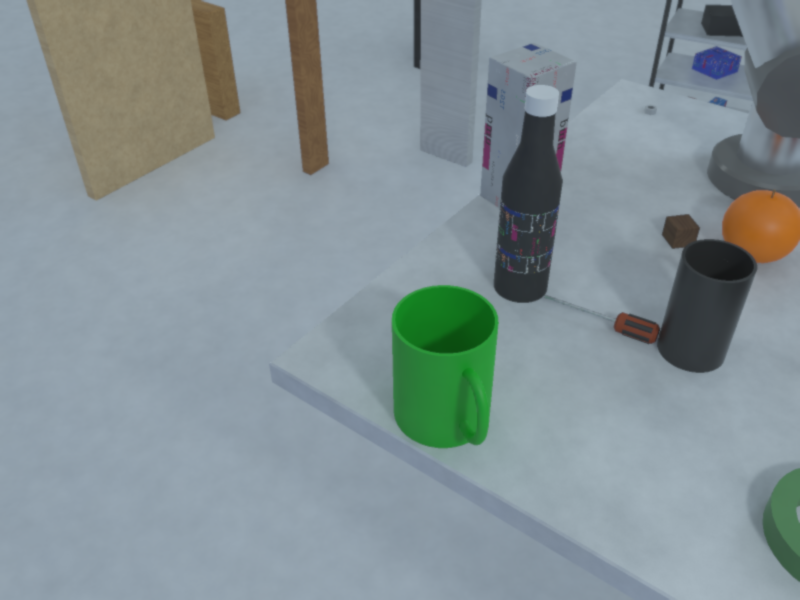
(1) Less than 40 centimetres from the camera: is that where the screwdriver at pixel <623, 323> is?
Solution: no
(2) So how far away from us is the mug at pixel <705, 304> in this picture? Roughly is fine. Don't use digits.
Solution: seventy-two centimetres
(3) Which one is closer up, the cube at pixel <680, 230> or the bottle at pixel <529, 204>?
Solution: the bottle
